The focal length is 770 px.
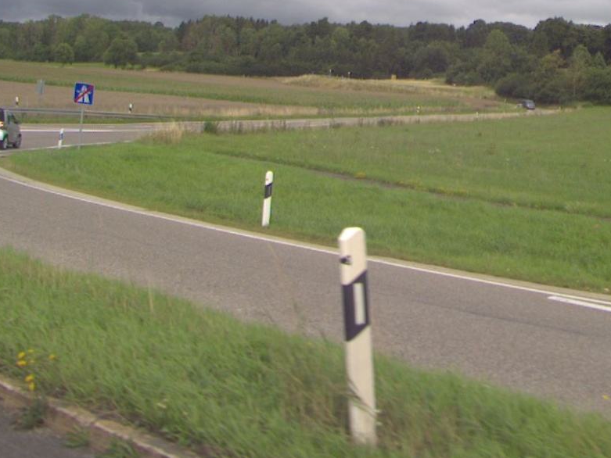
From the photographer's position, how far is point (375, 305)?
801 centimetres

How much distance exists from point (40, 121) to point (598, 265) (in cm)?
4268

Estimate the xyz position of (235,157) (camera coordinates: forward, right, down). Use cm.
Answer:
(2967, -254, -264)

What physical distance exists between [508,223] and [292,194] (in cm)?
618

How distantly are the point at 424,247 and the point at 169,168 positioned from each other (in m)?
13.3

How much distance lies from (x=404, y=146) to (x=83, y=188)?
1045 inches

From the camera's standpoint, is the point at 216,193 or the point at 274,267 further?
the point at 216,193

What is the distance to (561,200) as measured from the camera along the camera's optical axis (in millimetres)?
20530

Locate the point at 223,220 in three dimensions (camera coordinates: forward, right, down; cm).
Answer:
(1493, -150, -18)

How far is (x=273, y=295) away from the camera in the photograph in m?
8.05

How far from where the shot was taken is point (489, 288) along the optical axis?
32.7 feet

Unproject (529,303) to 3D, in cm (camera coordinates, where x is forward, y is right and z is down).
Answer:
(908, 269, 87)

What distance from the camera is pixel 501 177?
2793 cm

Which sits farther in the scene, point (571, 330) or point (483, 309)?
point (483, 309)

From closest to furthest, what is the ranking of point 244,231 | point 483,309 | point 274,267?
point 483,309, point 274,267, point 244,231

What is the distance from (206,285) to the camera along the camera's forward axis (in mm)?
8248

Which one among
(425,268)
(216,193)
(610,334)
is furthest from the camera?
(216,193)

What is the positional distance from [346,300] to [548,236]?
780 centimetres

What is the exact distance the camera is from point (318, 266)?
10229mm

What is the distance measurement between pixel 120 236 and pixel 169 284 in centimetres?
354

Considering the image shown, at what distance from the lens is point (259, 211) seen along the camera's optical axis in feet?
50.7

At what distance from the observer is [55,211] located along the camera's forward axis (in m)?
13.6

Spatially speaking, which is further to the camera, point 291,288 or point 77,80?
point 77,80
